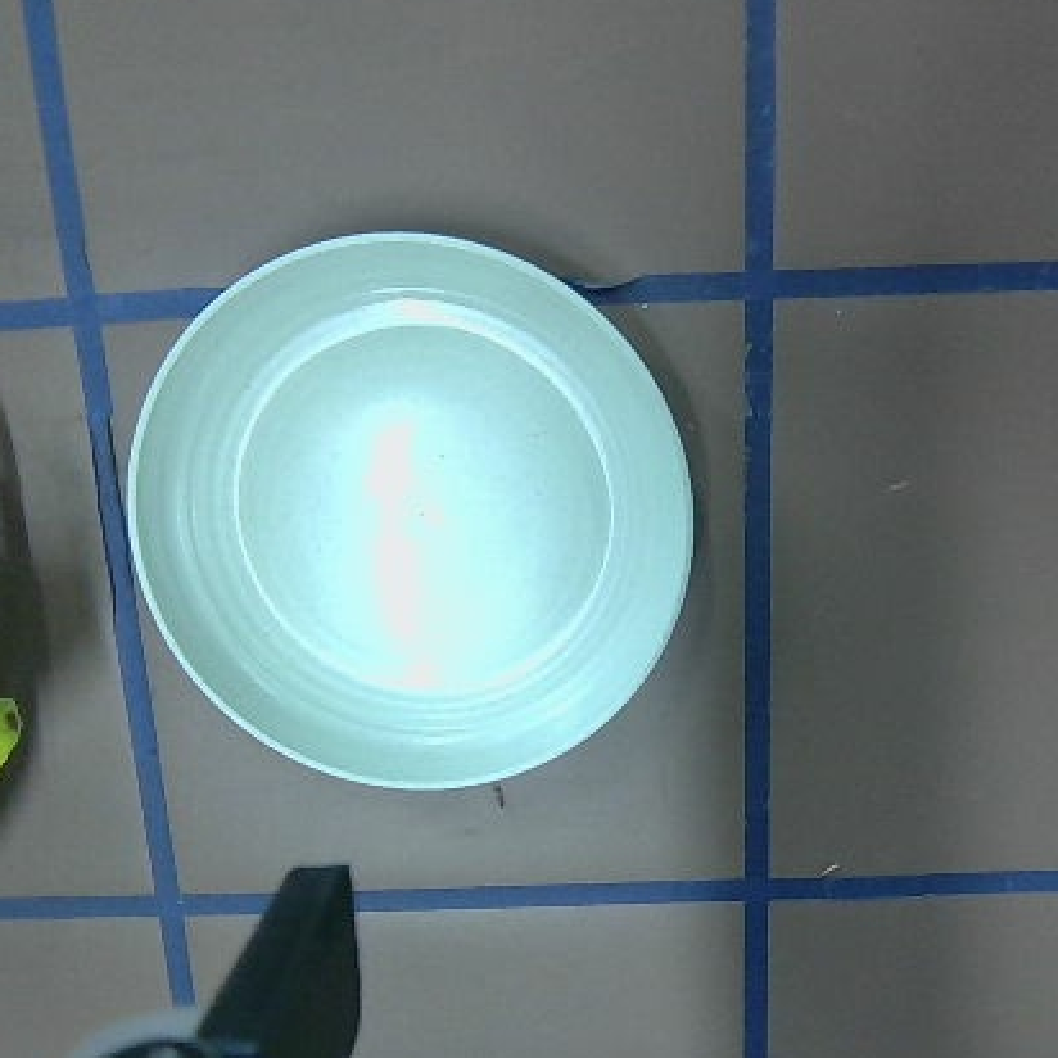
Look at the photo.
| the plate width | 196 millimetres |
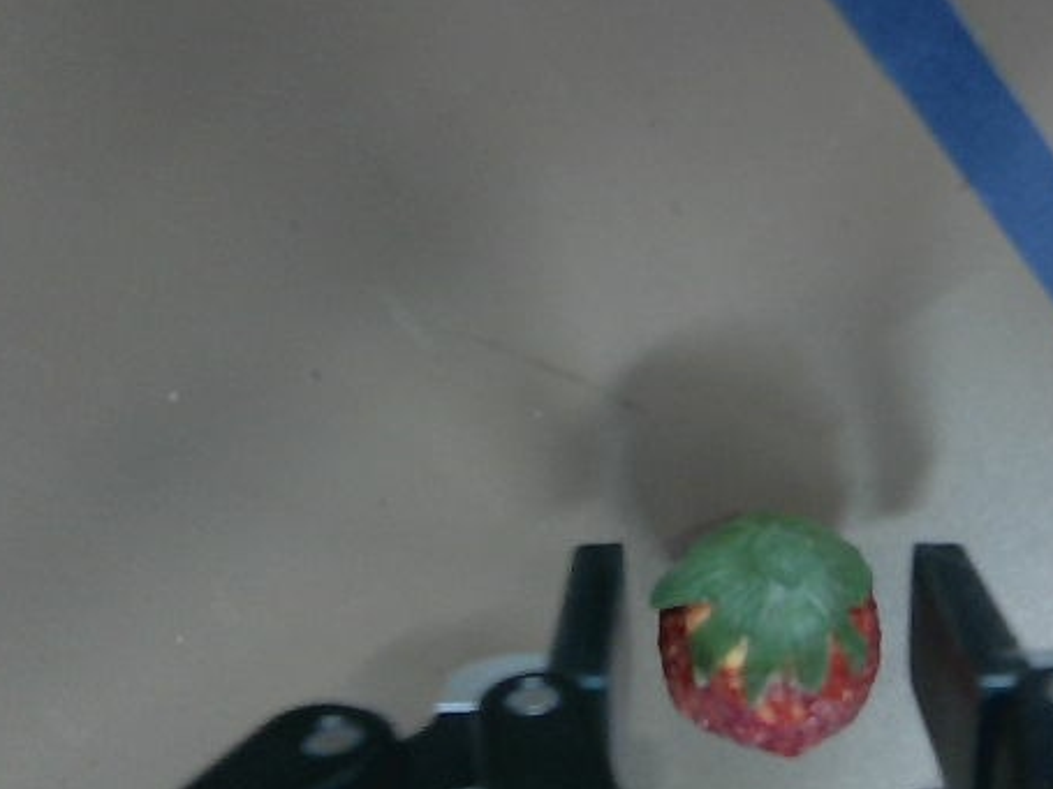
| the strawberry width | 30 millimetres |
